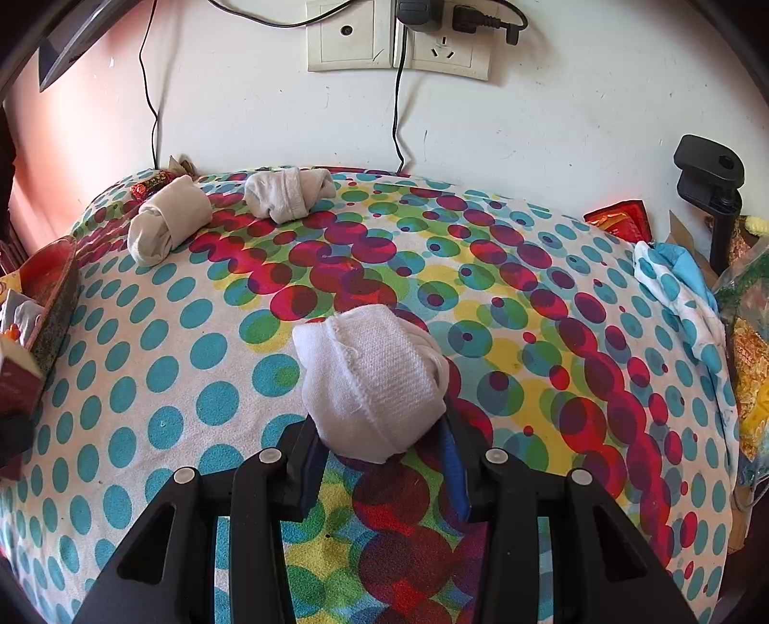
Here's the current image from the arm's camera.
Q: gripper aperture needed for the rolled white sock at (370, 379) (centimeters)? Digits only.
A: 4.7
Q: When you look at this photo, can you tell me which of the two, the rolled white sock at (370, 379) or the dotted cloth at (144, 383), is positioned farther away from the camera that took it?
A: dotted cloth
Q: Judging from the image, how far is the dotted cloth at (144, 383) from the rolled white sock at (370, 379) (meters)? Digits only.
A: 0.138
